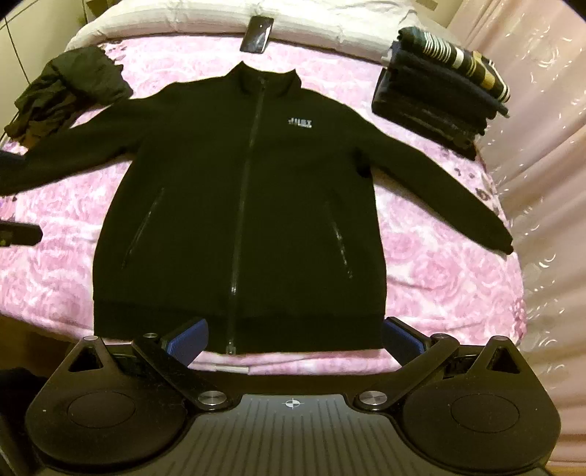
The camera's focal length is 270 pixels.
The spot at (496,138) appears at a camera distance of 106 cm.
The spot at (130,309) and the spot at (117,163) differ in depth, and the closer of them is the spot at (130,309).
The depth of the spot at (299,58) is 68 cm.
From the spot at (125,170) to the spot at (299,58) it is 60 cm.
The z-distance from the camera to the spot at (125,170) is 45 cm.
